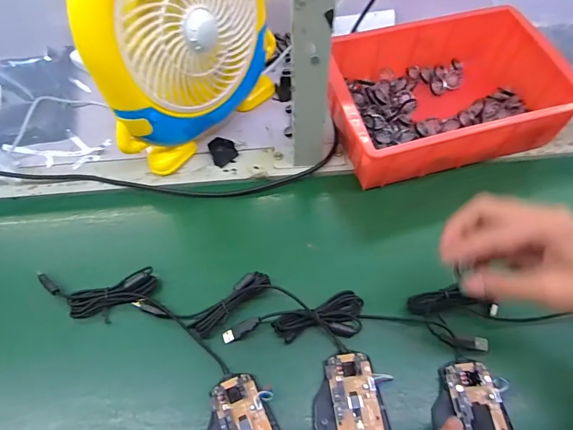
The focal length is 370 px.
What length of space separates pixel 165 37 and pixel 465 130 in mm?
357

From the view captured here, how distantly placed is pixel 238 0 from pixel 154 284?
346mm

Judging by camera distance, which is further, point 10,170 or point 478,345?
point 10,170

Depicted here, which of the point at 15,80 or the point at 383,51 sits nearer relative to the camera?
the point at 383,51

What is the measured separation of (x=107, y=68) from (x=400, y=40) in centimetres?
39.2

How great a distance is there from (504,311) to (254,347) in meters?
0.273

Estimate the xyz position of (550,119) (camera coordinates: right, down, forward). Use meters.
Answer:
(0.326, -0.114, 0.478)

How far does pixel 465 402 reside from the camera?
0.344m

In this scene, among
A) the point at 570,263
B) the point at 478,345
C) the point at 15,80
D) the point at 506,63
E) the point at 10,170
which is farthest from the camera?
the point at 15,80

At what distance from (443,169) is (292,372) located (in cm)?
33.5

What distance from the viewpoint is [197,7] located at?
1.399 feet

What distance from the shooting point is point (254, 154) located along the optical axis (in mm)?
536

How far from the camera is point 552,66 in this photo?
50.4 centimetres

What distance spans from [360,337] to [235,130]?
0.346 meters

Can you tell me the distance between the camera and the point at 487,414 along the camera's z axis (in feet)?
1.127

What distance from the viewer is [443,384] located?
36.6 cm

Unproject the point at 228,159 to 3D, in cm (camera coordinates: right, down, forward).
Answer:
(-8.2, -7.5, 53.6)

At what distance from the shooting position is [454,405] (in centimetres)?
34.9

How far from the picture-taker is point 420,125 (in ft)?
1.728

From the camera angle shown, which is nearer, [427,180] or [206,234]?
[427,180]

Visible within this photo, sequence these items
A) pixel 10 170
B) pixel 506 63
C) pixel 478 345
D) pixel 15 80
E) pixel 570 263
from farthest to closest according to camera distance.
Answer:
pixel 15 80 > pixel 506 63 > pixel 10 170 > pixel 478 345 > pixel 570 263

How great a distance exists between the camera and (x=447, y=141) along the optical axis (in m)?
0.468

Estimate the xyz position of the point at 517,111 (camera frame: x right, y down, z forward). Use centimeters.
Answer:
(32.5, -14.2, 54.7)
